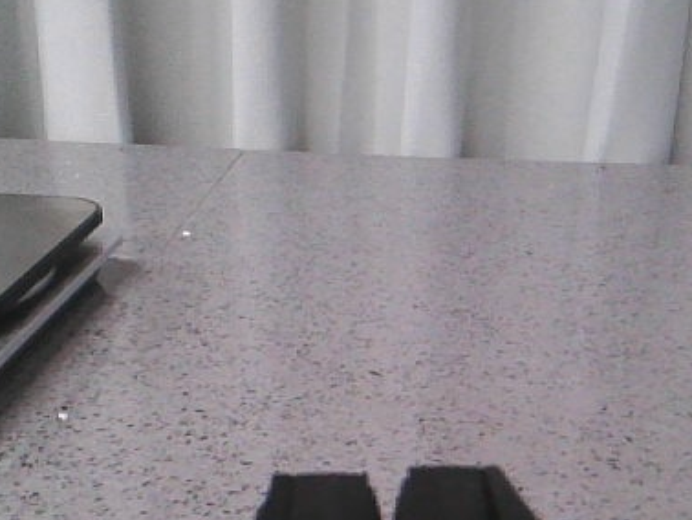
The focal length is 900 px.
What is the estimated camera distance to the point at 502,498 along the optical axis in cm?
9.7

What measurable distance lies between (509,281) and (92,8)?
15.84 inches

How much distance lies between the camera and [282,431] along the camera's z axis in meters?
0.33

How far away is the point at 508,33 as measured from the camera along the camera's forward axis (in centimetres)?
69.6

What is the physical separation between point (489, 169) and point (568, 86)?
0.10 metres

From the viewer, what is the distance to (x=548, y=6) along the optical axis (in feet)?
2.25

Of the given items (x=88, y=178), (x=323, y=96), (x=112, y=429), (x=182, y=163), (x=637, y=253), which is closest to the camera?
(x=112, y=429)

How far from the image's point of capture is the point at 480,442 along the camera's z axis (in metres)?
0.33

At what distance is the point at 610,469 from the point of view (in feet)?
1.03

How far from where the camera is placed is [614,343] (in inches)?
16.02

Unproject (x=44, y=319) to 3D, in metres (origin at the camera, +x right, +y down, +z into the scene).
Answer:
(-0.126, 0.025, 0.382)

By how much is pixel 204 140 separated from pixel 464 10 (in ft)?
0.75

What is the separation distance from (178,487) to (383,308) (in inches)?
6.46

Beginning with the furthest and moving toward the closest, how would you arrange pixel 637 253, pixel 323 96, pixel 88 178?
1. pixel 323 96
2. pixel 88 178
3. pixel 637 253

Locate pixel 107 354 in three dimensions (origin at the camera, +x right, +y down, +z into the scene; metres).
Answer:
(-0.101, 0.040, 0.384)

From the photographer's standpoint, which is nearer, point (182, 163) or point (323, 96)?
point (182, 163)

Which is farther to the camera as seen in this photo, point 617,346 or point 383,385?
point 617,346

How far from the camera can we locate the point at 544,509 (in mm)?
290

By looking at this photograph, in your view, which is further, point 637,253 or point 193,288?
point 637,253

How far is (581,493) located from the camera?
0.983 ft

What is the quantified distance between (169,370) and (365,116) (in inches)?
15.53

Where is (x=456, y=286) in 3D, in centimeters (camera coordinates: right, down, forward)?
(5.7, 1.4, 46.3)

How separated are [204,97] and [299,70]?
8.3cm
